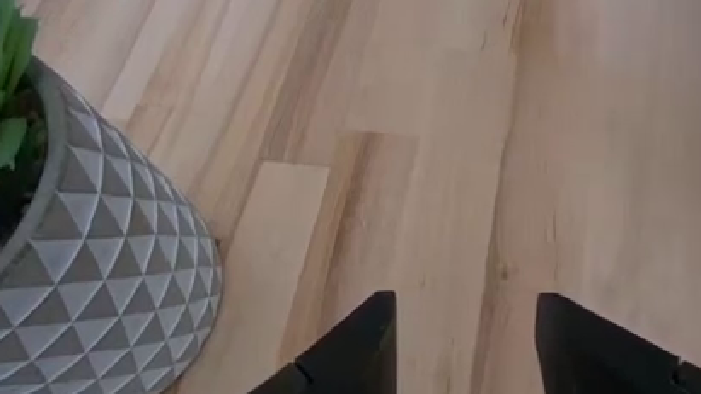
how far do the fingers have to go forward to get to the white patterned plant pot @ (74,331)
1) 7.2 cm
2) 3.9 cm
1

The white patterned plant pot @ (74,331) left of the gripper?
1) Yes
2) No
1

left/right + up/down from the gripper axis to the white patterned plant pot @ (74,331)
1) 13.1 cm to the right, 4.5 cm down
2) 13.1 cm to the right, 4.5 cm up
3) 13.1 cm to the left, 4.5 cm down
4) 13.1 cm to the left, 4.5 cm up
3

